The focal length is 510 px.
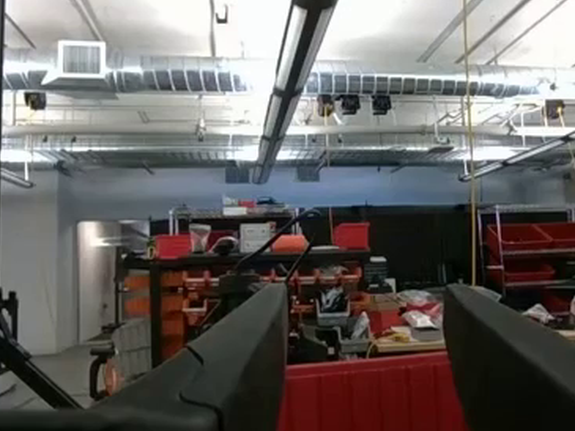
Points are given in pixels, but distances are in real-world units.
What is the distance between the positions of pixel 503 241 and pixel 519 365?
4975 millimetres

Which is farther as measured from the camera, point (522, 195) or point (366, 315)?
point (522, 195)

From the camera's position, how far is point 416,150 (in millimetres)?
5113

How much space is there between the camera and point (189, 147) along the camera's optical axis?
15.976 feet

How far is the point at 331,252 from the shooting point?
2.36 metres

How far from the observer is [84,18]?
3.37 m

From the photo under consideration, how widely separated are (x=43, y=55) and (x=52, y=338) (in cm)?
291.7

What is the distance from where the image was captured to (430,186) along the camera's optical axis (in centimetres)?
537.0

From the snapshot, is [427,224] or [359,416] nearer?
[359,416]

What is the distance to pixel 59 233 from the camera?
17.584ft

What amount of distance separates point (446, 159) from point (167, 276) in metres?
3.64

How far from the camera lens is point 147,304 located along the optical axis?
264.0cm

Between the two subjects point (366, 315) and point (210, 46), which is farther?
point (210, 46)

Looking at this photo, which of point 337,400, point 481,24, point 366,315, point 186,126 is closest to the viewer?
point 337,400

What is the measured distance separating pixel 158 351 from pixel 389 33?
2599 millimetres

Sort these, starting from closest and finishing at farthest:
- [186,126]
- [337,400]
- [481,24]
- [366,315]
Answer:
1. [337,400]
2. [366,315]
3. [481,24]
4. [186,126]

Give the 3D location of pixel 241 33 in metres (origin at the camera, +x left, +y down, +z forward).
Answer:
(0.311, -1.262, 3.556)

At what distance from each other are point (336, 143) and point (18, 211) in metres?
3.33

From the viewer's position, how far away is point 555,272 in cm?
458.3

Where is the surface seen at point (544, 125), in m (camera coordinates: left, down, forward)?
(-2.565, -0.906, 4.939)

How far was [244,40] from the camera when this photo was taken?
11.877 feet

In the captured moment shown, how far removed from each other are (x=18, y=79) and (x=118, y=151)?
1464 mm

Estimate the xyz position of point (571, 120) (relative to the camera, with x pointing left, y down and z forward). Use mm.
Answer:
(-2833, -953, 4918)
